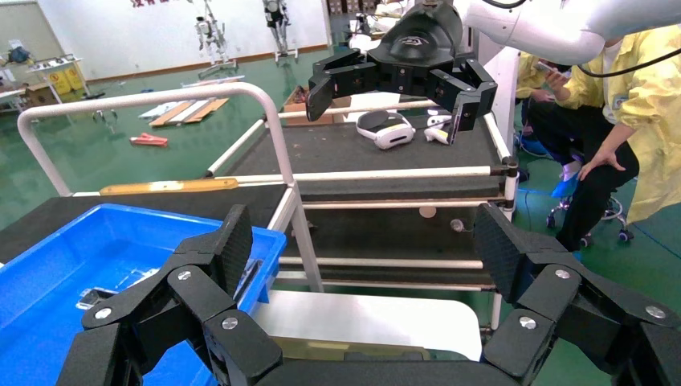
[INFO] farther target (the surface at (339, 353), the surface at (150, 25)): surface at (150, 25)
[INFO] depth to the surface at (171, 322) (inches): 3.9
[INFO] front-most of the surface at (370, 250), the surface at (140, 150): surface at (370, 250)
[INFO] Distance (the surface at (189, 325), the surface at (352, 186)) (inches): 42.7
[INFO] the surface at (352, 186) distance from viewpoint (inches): 46.5
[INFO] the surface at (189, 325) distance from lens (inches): 4.1
